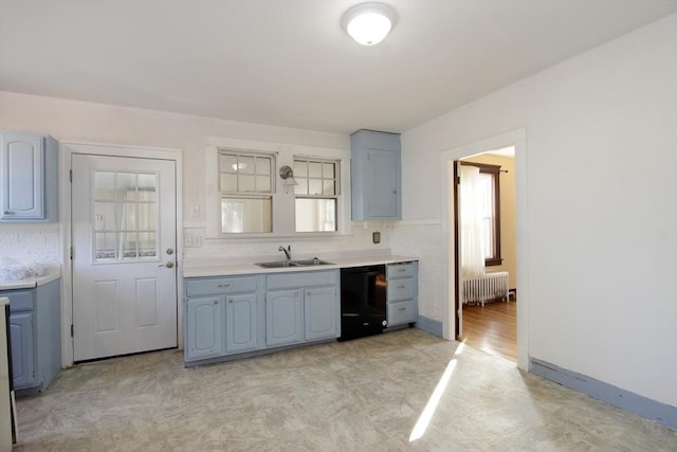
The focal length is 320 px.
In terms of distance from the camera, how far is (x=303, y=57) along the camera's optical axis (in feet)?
7.88

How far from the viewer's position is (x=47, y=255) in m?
3.01

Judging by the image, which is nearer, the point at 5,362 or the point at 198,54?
the point at 5,362

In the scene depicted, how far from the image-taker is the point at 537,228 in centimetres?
275

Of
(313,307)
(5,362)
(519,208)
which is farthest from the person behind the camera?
(313,307)

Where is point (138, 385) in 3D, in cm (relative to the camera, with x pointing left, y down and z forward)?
(165, 131, 267)

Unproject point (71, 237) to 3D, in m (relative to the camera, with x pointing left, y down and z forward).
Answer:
(2.55, 0.11, 3.10)

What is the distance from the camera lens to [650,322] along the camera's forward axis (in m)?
2.11

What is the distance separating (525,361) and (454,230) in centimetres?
145

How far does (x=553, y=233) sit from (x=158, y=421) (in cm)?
323

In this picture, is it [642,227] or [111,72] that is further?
[111,72]

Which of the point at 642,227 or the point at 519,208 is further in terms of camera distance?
the point at 519,208

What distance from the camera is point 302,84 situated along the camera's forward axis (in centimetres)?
283

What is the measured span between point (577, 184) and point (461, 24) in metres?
1.47

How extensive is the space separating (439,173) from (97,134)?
3583mm

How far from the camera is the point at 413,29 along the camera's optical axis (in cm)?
207

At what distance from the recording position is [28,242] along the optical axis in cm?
296

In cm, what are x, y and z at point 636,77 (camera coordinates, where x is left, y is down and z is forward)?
(-197, -98, 215)

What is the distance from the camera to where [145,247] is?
11.1ft

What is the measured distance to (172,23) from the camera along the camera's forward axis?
1.98m

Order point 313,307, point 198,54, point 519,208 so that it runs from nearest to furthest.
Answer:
point 198,54
point 519,208
point 313,307

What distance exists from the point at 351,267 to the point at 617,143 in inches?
98.1

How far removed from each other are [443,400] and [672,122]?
2.34 meters
